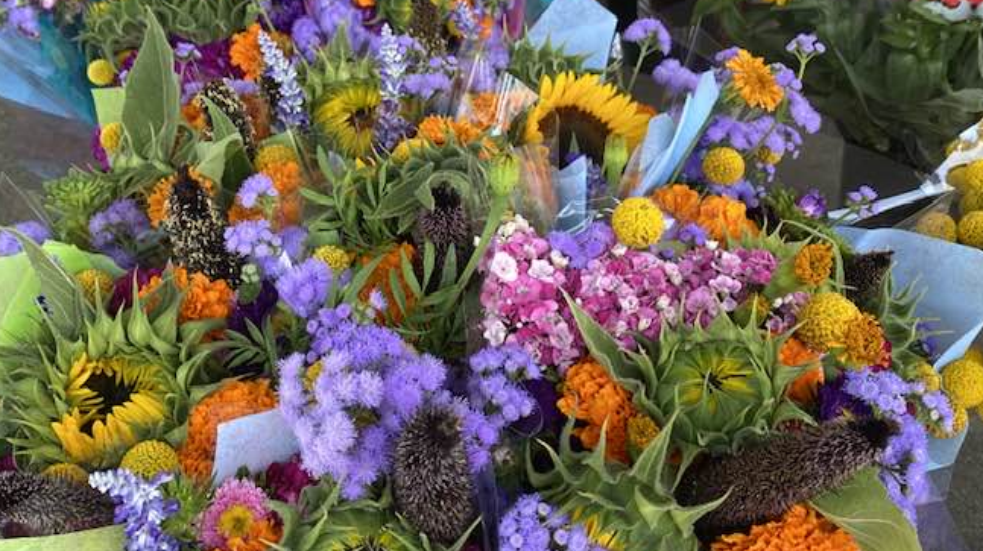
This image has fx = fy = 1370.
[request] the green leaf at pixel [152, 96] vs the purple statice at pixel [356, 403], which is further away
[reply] green leaf
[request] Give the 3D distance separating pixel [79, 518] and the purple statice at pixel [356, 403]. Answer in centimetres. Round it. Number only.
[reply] 13
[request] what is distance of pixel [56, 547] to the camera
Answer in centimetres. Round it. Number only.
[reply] 60
